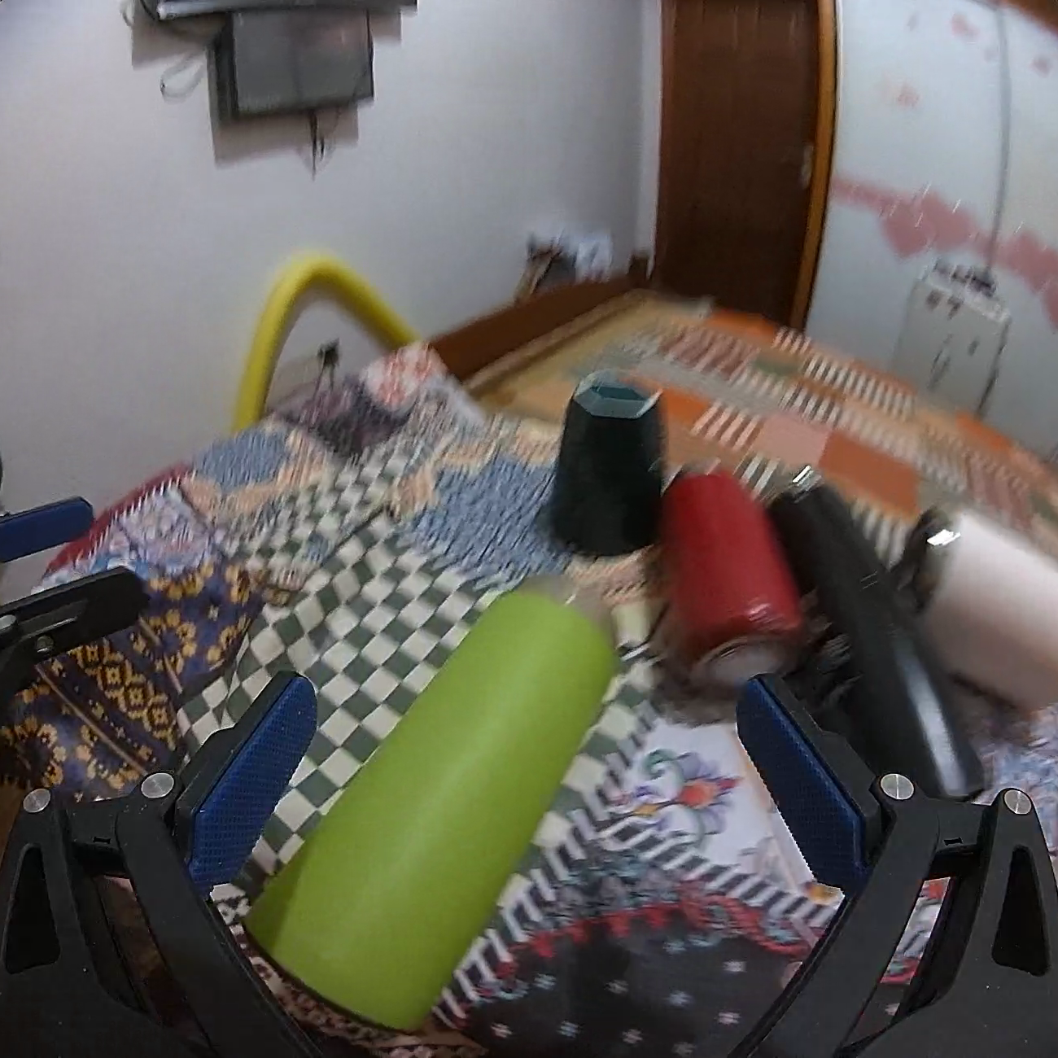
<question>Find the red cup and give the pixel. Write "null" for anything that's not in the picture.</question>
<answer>725,585</answer>
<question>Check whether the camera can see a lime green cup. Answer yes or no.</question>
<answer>Yes</answer>
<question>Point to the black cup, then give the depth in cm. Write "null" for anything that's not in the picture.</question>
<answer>864,618, 17.8 centimetres</answer>
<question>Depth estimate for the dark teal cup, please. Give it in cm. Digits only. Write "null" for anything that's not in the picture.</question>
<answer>26.6</answer>
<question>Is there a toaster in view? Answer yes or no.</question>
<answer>No</answer>
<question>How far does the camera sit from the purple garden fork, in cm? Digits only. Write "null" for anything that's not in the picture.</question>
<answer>null</answer>
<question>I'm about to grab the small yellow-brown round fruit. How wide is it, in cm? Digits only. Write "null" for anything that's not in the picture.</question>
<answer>null</answer>
